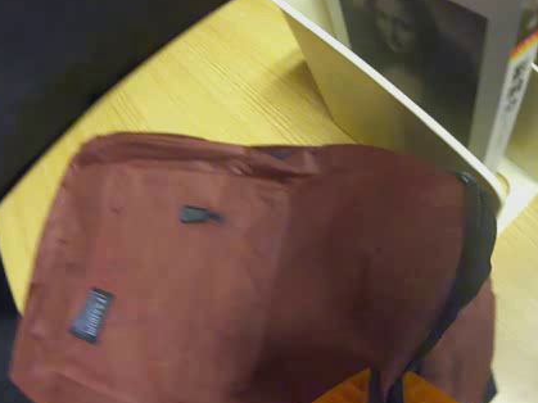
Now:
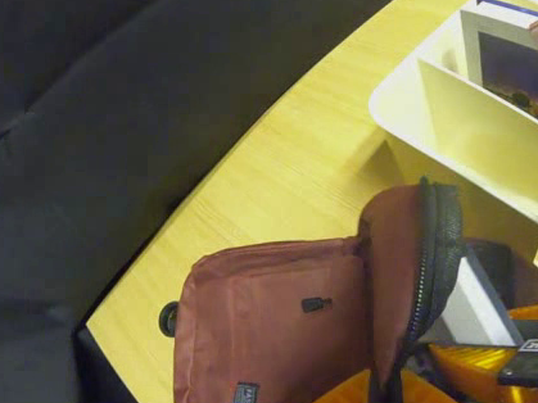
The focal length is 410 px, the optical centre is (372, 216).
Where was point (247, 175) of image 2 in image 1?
[171, 74]
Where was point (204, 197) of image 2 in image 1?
[126, 90]
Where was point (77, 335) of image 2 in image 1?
out of view
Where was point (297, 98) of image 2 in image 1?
[247, 3]
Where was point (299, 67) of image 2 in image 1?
out of view
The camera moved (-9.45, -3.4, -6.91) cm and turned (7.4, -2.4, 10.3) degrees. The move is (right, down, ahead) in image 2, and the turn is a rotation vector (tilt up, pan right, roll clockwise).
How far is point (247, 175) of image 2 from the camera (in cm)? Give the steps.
Match in image 1: (171, 74)
Lens distortion: too large to triangulate
Depth by eye ≈ 57.1 cm
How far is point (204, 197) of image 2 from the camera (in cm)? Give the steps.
Match in image 1: (126, 90)
Lens distortion: too large to triangulate
Depth by eye ≈ 56.8 cm
